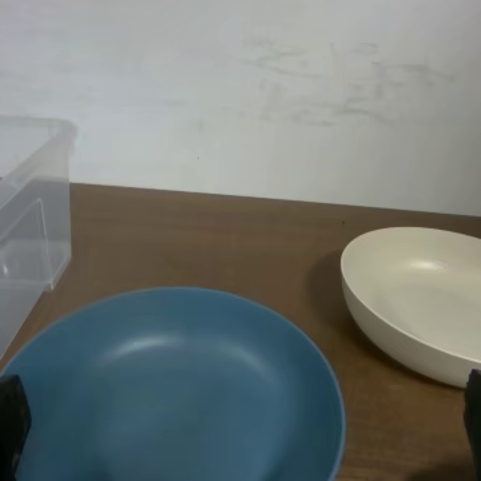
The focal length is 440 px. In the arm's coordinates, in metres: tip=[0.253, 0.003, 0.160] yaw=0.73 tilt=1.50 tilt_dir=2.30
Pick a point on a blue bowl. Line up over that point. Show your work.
Blue bowl: pixel (182, 385)
Going straight down, the gripper lands: below the image
Gap right in the image ≈ -0.031 m
Gap up in the image ≈ 0.162 m
Image right, in the arm's axes = (cos(yaw), sin(yaw)) = (cos(0.73), sin(0.73)) = (0.745, 0.667)
Image up, in the arm's axes = (-sin(yaw), cos(yaw)) = (-0.667, 0.745)
Move = gap right · image right + gap up · image up = -0.031 · (0.745, 0.667) + 0.162 · (-0.667, 0.745) = (-0.131, 0.100) m
Target = tip + move = (0.253, 0.003) + (-0.131, 0.100) = (0.122, 0.103) m
Distance to move = √((-0.131)² + 0.100²) = 0.165 m
Lined up already (within 0.02 m)? 0.165 ≥ 0.02, so no
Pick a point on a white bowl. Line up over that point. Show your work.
White bowl: pixel (464, 309)
Going straight down, the gripper lands: below the image
Gap right in the image ≈ 0.230 m
Gap up in the image ≈ 0.273 m
Image right, in the arm's axes = (cos(yaw), sin(yaw)) = (cos(0.73), sin(0.73)) = (0.745, 0.667)
Image up, in the arm's axes = (-sin(yaw), cos(yaw)) = (-0.667, 0.745)
Move = gap right · image right + gap up · image up = 0.230 · (0.745, 0.667) + 0.273 · (-0.667, 0.745) = (-0.011, 0.357) m
Target = tip + move = (0.253, 0.003) + (-0.011, 0.357) = (0.242, 0.360) m
Distance to move = √((-0.011)² + 0.357²) = 0.357 m
Lined up already (within 0.02 m)? 0.357 ≥ 0.02, so no
